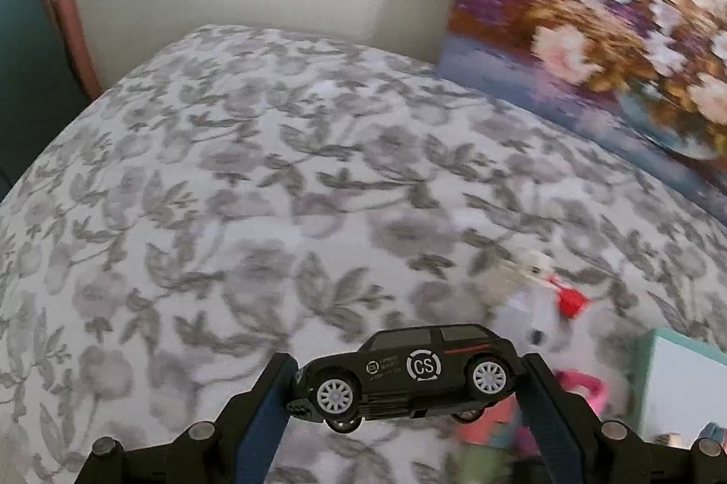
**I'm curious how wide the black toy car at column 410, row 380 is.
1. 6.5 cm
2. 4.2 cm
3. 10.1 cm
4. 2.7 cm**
4.

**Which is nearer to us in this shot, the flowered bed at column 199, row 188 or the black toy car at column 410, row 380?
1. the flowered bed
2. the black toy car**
2.

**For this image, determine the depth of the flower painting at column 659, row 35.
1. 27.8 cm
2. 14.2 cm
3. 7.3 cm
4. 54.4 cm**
1.

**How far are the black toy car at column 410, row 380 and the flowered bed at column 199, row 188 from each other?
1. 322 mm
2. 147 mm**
1.

